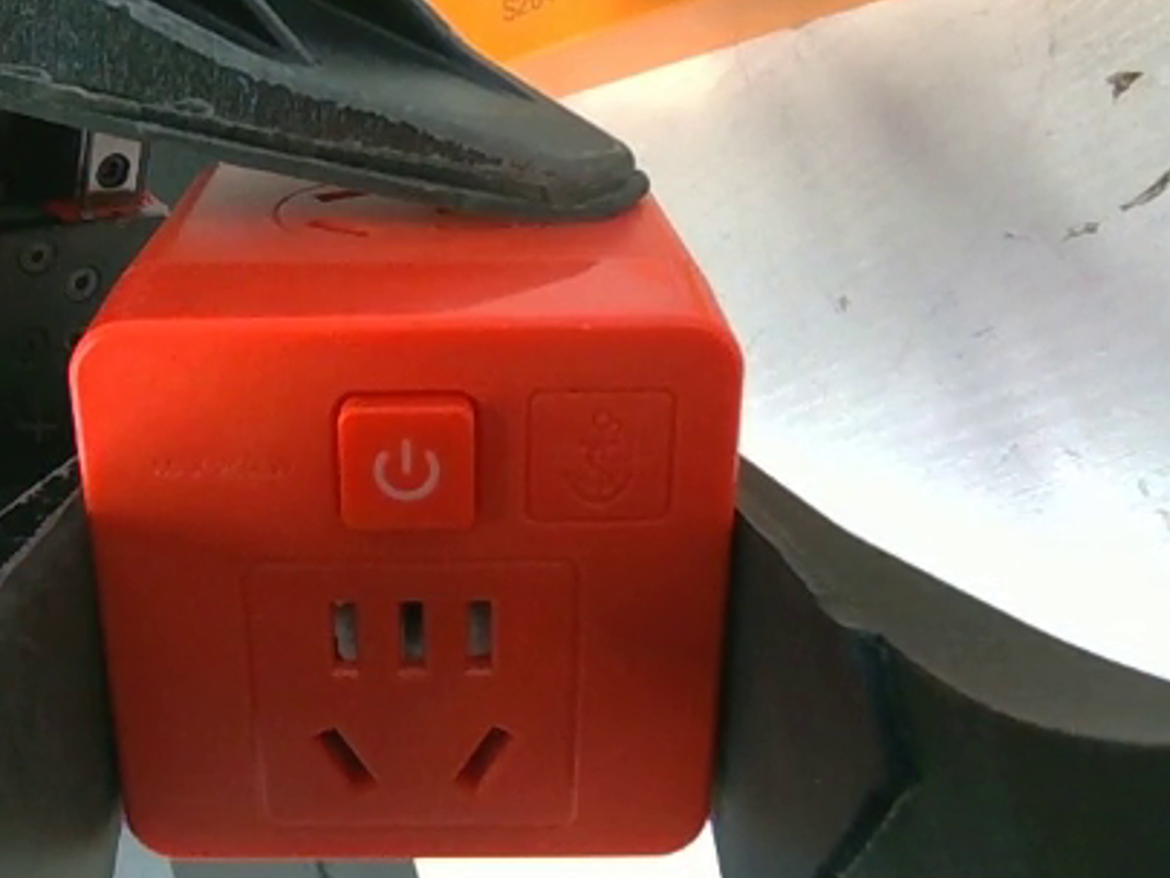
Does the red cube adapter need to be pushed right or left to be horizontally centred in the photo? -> right
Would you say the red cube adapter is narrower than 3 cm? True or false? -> false
